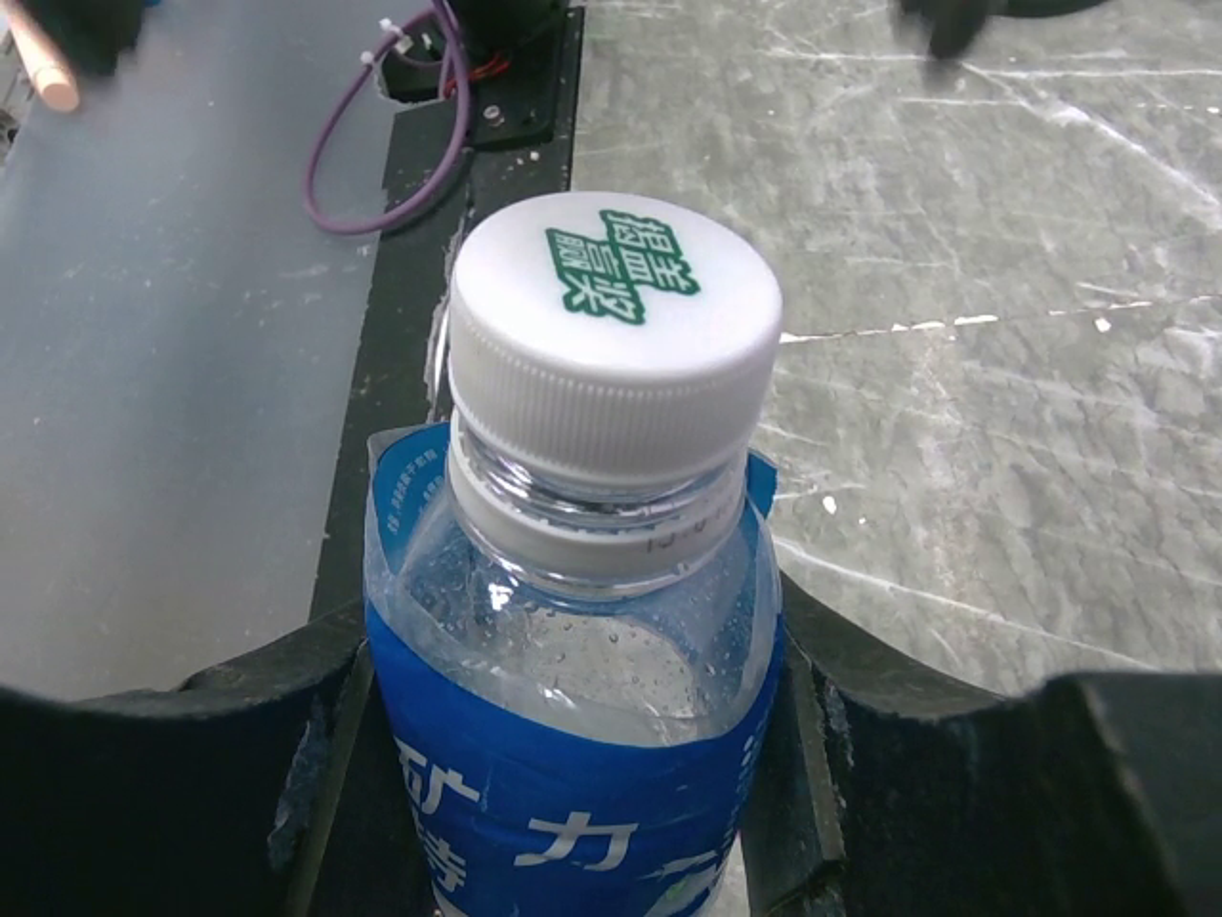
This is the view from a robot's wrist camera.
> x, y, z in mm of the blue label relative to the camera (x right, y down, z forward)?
(-9, 39, 79)
